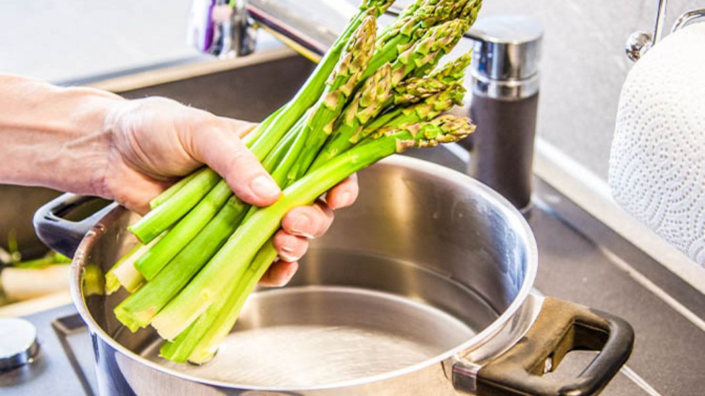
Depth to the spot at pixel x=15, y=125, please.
804 millimeters
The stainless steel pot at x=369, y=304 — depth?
831 millimeters
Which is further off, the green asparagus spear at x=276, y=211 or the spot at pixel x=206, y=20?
the spot at pixel x=206, y=20
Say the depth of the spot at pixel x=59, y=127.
803 millimeters
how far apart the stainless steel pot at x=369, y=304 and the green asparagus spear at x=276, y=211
150 millimeters
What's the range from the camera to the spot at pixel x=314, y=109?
703 millimeters
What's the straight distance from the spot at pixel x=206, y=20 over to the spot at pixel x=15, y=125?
181 millimeters
